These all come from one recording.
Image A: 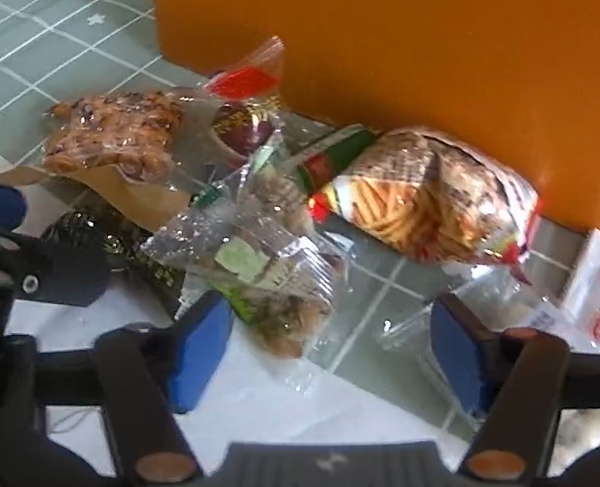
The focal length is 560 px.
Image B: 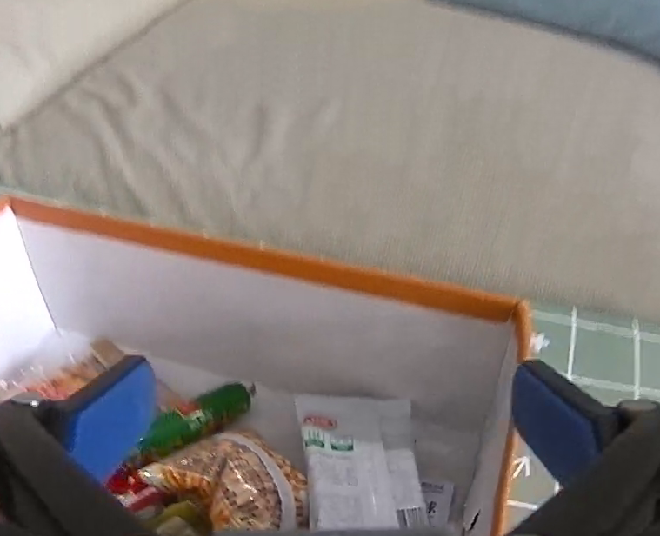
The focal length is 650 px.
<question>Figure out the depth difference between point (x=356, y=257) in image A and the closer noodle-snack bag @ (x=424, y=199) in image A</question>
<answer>0.033 m.</answer>
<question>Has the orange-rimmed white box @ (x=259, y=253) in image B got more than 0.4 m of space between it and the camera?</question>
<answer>No.</answer>
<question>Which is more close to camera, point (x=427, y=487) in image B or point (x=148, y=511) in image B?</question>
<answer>Point (x=148, y=511) in image B.</answer>
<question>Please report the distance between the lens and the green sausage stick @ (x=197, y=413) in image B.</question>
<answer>0.346 m.</answer>
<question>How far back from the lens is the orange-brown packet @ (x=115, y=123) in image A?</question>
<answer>0.252 m.</answer>
